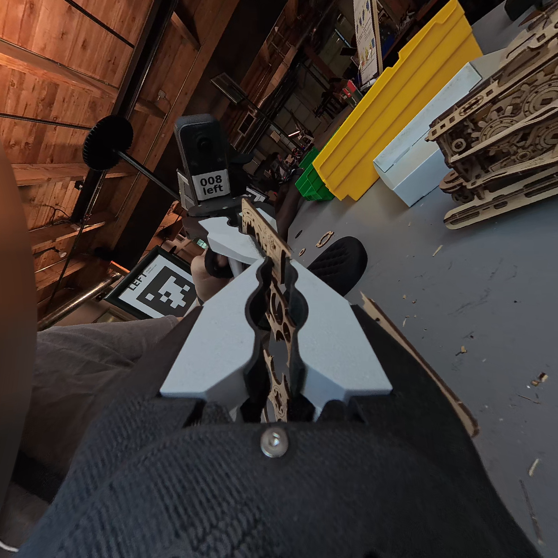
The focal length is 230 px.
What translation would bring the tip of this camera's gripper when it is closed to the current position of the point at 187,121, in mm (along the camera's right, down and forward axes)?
(-83, -132, 64)

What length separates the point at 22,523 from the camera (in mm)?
197

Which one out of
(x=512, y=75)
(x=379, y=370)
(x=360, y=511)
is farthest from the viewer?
(x=512, y=75)

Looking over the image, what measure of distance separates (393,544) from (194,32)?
579.4cm

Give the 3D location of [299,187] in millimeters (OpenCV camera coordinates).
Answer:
(75, -334, 858)

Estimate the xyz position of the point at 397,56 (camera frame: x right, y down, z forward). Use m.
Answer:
(1.573, -2.962, 3.117)

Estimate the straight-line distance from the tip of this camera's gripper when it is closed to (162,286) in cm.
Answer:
74.9

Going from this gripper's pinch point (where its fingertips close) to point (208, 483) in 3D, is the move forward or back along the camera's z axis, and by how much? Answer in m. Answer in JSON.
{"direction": "back", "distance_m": 0.109}

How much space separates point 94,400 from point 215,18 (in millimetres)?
5624

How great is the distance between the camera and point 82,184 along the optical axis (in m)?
3.80

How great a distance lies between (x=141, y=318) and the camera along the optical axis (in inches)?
28.33

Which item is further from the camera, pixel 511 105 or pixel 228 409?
pixel 511 105

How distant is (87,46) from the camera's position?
2.69 metres

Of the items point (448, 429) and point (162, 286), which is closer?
point (448, 429)

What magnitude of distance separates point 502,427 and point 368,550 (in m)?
0.12

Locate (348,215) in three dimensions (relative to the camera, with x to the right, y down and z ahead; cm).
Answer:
(13.7, -12.5, 45.9)

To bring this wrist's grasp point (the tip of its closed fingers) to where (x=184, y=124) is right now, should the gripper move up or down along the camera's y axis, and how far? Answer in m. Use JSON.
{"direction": "up", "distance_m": 0.129}

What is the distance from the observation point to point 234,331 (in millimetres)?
83

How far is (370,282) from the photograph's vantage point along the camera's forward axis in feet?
0.87

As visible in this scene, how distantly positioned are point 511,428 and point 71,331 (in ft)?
1.56

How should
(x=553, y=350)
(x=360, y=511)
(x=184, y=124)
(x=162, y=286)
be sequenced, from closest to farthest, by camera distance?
(x=360, y=511) → (x=553, y=350) → (x=184, y=124) → (x=162, y=286)

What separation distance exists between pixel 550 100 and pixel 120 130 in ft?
6.86

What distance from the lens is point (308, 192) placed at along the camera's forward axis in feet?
2.79

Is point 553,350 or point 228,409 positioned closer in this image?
point 228,409

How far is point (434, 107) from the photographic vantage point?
36.8cm

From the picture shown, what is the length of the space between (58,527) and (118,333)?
39.2 cm

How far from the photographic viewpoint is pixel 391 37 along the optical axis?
3060mm
